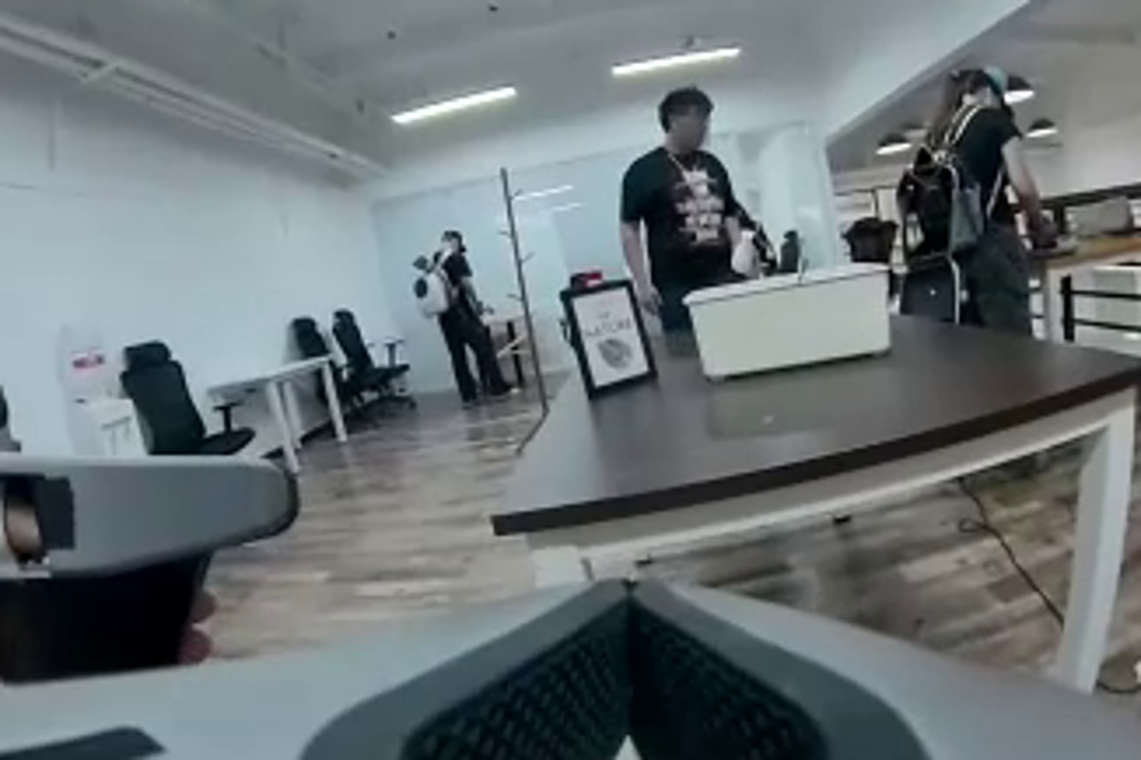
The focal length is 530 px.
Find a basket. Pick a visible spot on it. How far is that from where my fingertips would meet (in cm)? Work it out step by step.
Where the fingertips would meet: at (605, 581), depth ≈ 10.7 cm
Basket: at (785, 316), depth ≈ 87.4 cm
Ahead = object depth - fingertip depth = 87.4 - 10.7 = 76.7 cm
Right of the fingertips ≈ 25.5 cm
Down from the fingertips ≈ -7.9 cm
Distance = √(ahead² + right² + down²) = √(76.7² + 25.5² + (-7.9)²) = 81.2 cm
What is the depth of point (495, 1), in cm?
436.3
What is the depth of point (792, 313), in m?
0.871
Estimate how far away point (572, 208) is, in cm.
567.1
